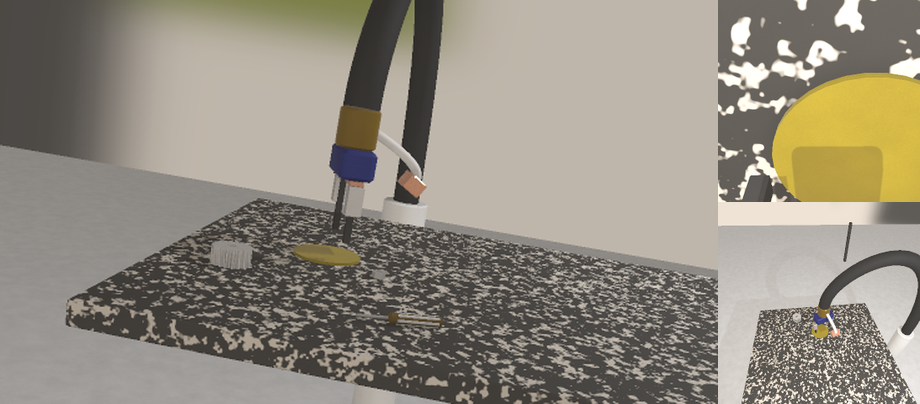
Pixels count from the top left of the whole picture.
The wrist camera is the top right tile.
Could you figure out which of the coaster at (870, 146) and pixel (858, 47) is farther away?
(A) pixel (858, 47)
(B) the coaster at (870, 146)
(B) the coaster at (870, 146)
Check whether the distance from the camera to pixel (870, 117) is below 200 mm.
(A) Yes
(B) No
(A) Yes
Where along the depth axis is pixel (788, 165), counting from the camera?
(A) 145 mm
(B) 75 mm
(A) 145 mm
What's the distance from my viewpoint to pixel (838, 139)?
(A) 134 mm
(B) 31 mm
(C) 65 mm
(D) 15 mm
(A) 134 mm
How far off is pixel (740, 124) from whoever took this picture?
(A) 137 mm
(B) 469 mm
(C) 253 mm
(D) 74 mm
(A) 137 mm
how far apart the coaster at (870, 146) and pixel (858, 47)
(A) 367 mm
(B) 50 mm
(C) 189 mm
(D) 98 mm
(B) 50 mm
If I'm looking through this camera, how far away is pixel (735, 99)?
(A) 199 mm
(B) 129 mm
(C) 307 mm
(D) 84 mm
(B) 129 mm
